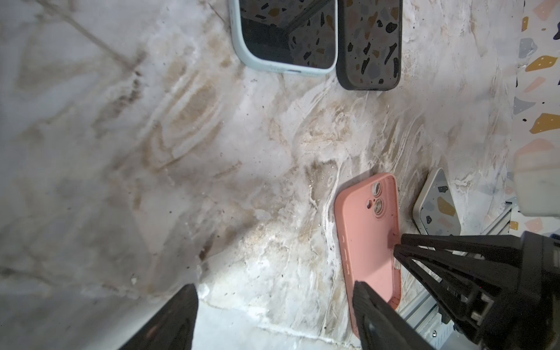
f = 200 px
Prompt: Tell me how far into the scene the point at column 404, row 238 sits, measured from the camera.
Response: 8.0 inches.

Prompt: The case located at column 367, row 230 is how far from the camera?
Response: 7.4 inches.

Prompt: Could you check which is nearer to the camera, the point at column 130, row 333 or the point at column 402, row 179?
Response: The point at column 130, row 333.

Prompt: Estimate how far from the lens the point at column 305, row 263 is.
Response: 6.1 inches.

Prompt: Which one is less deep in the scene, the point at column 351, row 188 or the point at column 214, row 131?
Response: The point at column 214, row 131.

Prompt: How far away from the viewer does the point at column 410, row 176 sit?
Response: 8.9 inches.

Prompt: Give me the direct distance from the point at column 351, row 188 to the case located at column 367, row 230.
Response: 1.9 inches.

